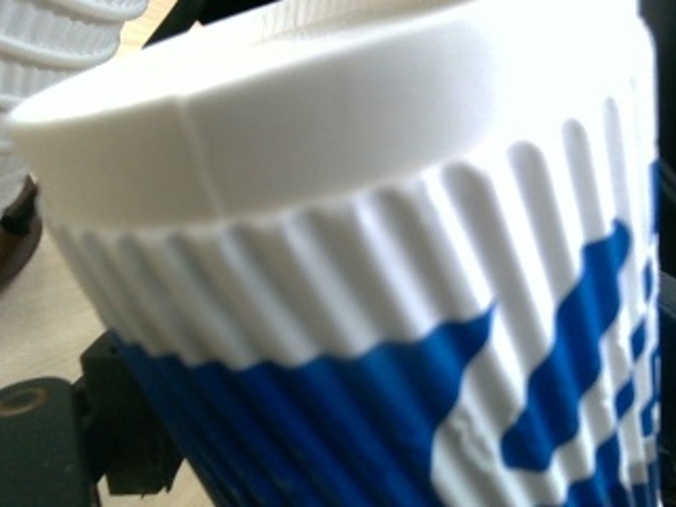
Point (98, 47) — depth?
122 mm

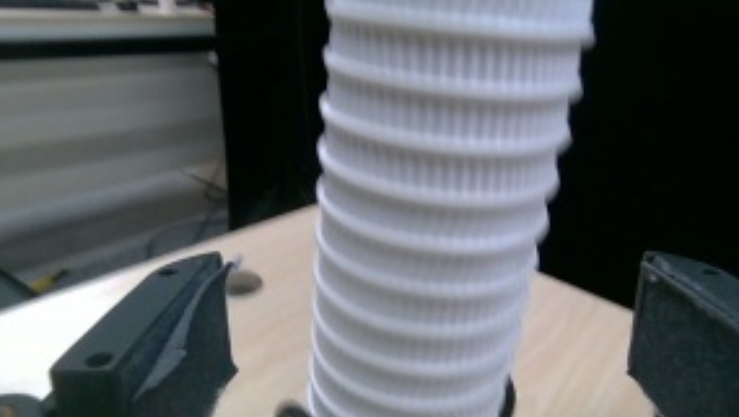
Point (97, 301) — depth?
475 mm

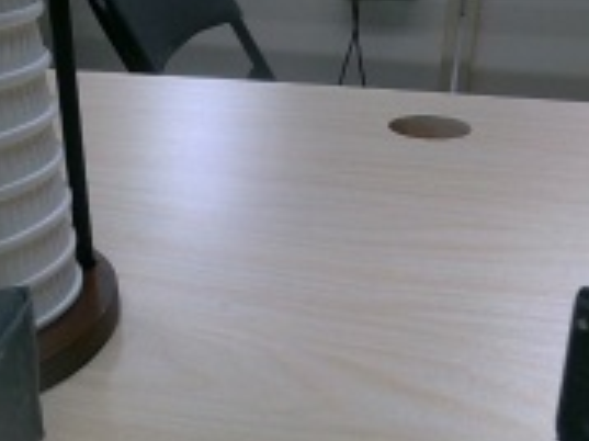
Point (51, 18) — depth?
220 mm

